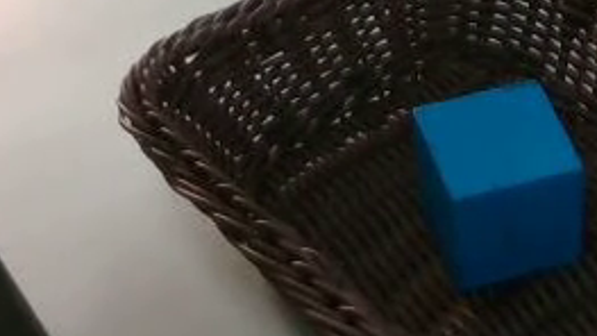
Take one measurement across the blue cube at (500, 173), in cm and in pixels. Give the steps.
Physical span ≈ 7.0 cm
Edges: (479, 91), (526, 276)
Span in the image = sqrt((526 - 479)^2 + (276 - 91)^2) = 191 px
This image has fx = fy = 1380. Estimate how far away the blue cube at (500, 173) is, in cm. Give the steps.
Distance = focal length * physical span / span in the image = 1380 * 7.0 / 191 = 50.6 cm
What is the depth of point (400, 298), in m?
0.515
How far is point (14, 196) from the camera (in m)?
0.572
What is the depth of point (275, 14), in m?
0.553
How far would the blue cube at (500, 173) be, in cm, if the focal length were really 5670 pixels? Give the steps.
Distance = focal length * physical span / span in the image = 5670 * 7.0 / 191 = 207.8 cm
